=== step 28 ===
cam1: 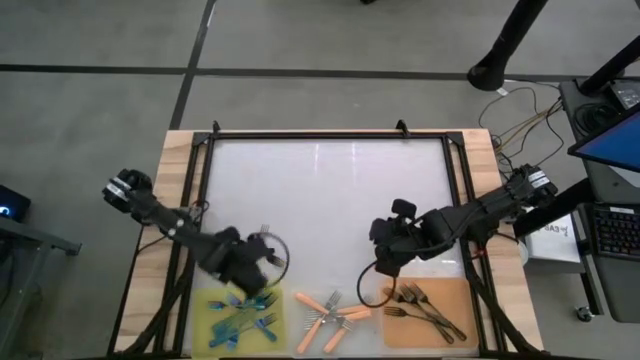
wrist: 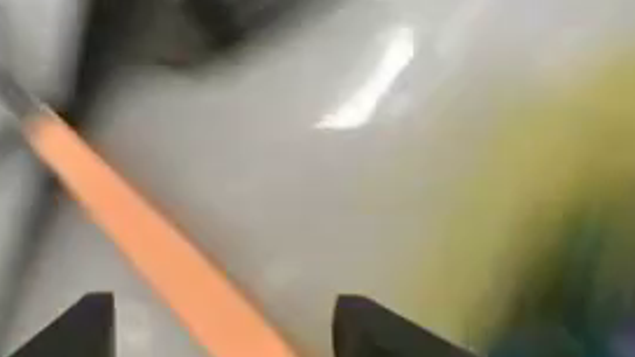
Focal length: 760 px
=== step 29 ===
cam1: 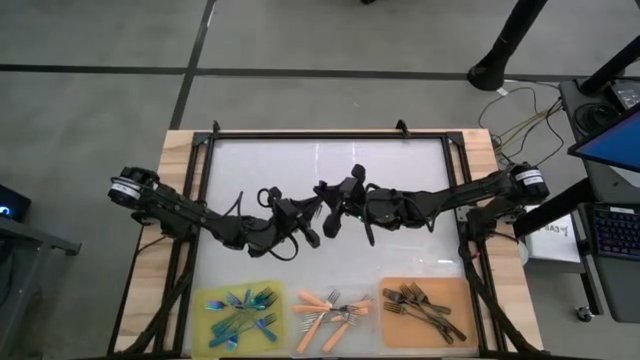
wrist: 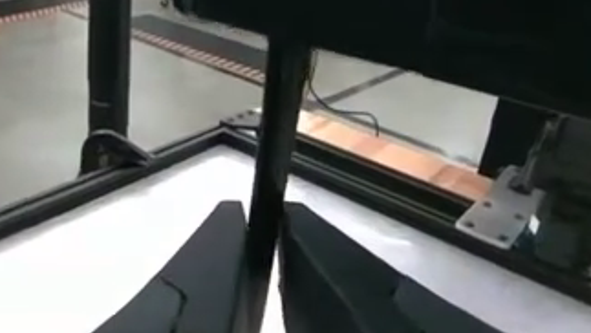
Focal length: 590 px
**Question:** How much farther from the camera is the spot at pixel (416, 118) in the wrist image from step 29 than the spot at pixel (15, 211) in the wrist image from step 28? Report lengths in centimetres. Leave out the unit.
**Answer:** 300.2

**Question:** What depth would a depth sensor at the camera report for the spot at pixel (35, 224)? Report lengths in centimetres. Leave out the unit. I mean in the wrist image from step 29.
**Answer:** 50.4

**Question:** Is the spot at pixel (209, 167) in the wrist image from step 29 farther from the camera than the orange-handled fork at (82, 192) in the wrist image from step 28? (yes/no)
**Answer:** Yes

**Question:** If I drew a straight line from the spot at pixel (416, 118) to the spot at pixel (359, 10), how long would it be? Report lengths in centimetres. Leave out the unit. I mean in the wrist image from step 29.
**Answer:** 319.0

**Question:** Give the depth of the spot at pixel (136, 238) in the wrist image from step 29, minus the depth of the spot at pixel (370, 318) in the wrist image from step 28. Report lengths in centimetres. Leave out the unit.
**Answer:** 41.3

